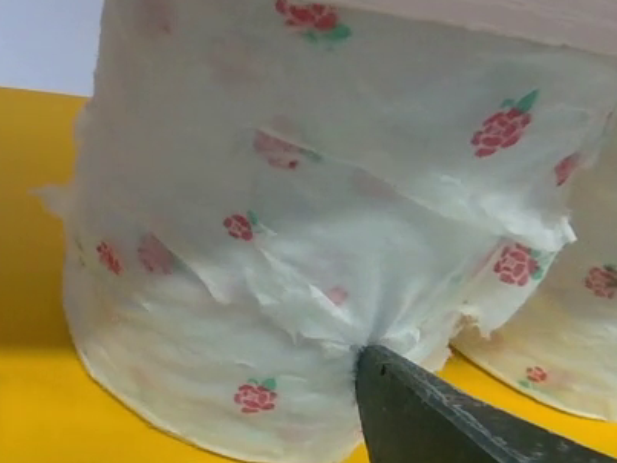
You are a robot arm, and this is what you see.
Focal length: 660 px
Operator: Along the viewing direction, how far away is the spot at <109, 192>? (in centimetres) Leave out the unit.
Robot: 13.0
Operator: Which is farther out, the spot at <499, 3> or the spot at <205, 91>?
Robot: spot at <205, 91>
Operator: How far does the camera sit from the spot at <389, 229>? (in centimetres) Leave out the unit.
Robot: 12.0
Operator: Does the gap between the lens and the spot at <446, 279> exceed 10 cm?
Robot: yes
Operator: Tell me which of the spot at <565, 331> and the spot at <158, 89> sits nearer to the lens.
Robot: spot at <158, 89>
